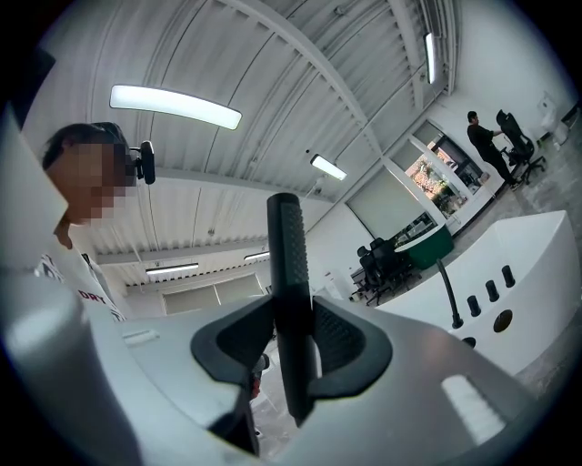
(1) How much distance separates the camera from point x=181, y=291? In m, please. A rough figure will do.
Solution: 3.3 m
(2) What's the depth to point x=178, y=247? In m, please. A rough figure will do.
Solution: 2.3 m
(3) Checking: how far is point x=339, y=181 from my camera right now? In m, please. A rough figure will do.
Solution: 3.4 m
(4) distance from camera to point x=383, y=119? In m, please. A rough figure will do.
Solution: 2.1 m
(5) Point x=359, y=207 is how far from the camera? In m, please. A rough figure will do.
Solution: 3.7 m
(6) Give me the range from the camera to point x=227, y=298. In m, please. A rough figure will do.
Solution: 4.0 m
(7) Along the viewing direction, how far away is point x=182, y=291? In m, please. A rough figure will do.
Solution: 3.3 m
